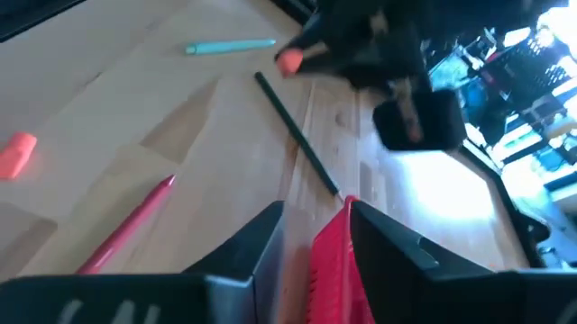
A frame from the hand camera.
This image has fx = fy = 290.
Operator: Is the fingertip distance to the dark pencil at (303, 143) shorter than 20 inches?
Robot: Yes.
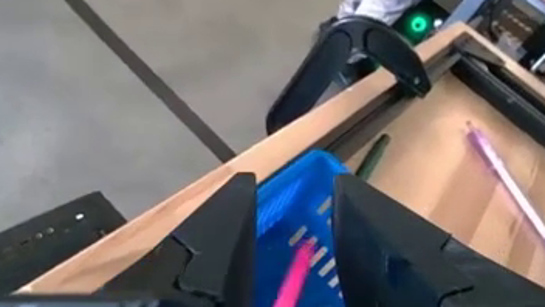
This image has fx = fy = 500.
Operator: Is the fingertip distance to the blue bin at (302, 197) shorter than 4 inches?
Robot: No.
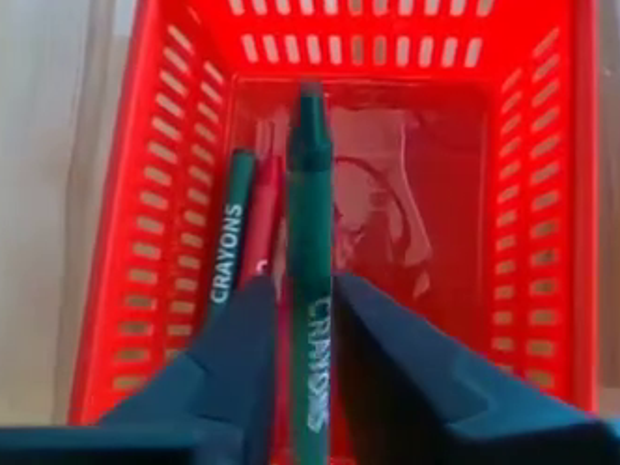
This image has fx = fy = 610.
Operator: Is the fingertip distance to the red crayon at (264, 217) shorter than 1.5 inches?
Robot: No.
